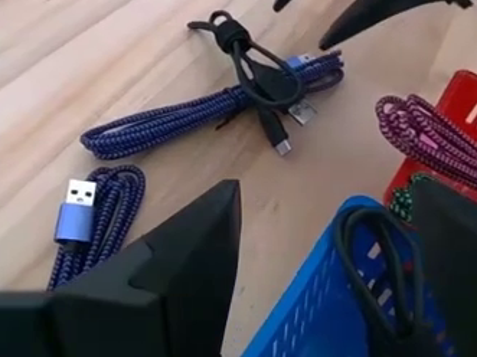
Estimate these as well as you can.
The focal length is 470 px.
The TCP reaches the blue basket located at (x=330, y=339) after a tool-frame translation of 0.8 cm right, 10.2 cm down and 6.1 cm forward.
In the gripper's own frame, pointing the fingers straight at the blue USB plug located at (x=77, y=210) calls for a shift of 10.3 cm left and 5.1 cm down.
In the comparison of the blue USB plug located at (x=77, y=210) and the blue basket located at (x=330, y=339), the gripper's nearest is the blue basket.
